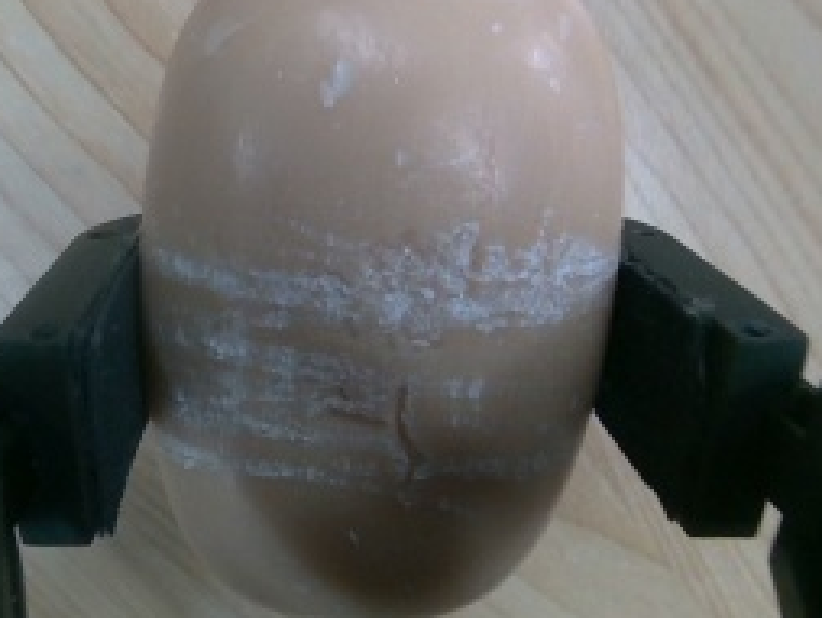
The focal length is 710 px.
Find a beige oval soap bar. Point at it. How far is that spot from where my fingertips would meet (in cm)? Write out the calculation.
Where the fingertips would meet: pixel (381, 283), depth ≈ 11.2 cm
Beige oval soap bar: pixel (380, 228), depth ≈ 6.2 cm
Ahead = object depth - fingertip depth = 6.2 - 11.2 = -5.0 cm
Right of the fingertips ≈ -0.4 cm
Down from the fingertips ≈ -0.8 cm
Distance = √(ahead² + right² + down²) = √((-5.0)² + (-0.4)² + (-0.8)²) = 5.1 cm
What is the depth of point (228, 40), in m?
0.063
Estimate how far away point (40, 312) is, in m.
0.065
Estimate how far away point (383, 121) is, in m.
0.060
